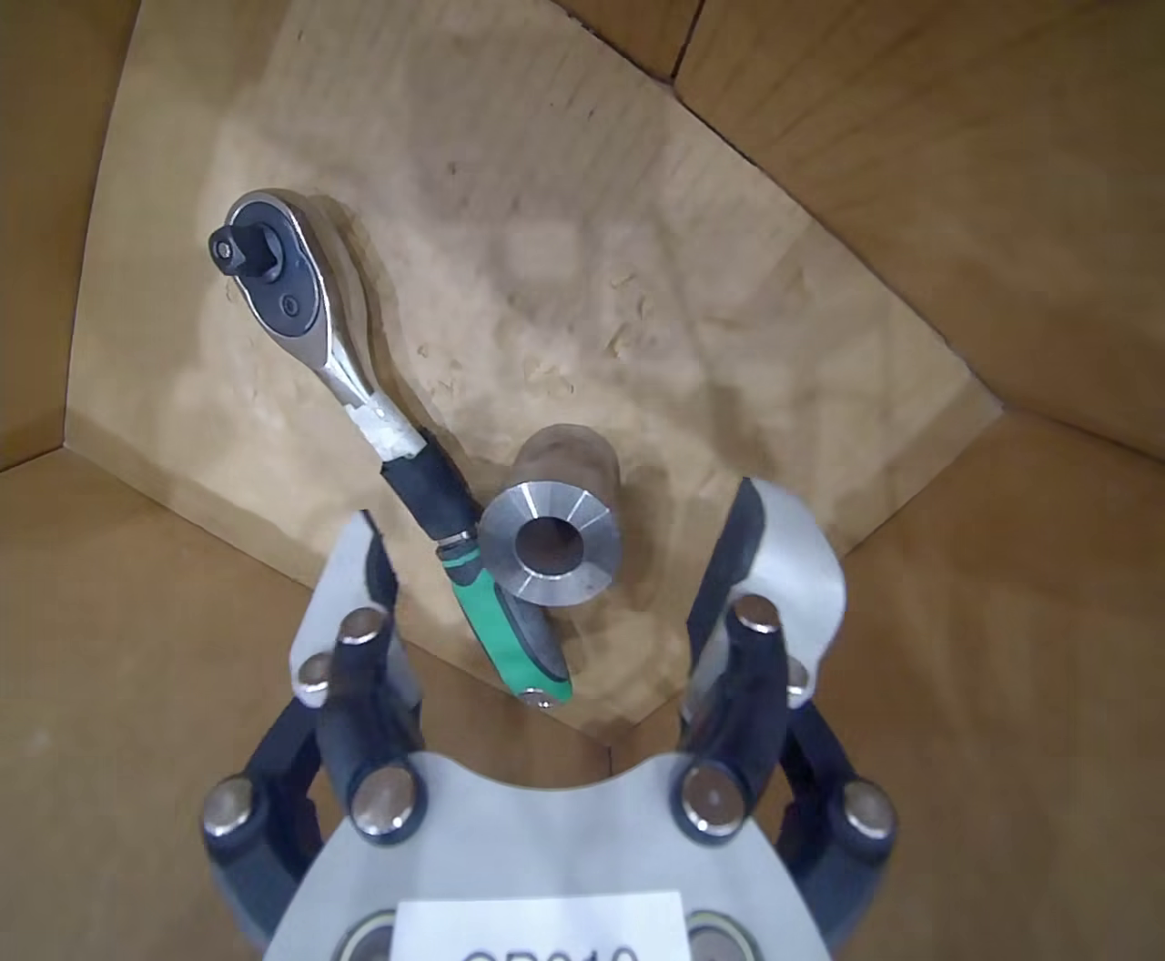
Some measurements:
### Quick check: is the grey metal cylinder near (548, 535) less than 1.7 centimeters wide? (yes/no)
no

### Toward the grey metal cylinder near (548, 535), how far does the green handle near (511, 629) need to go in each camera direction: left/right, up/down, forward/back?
right by 1.6 centimeters, then up by 4.2 centimeters, then back by 4.4 centimeters

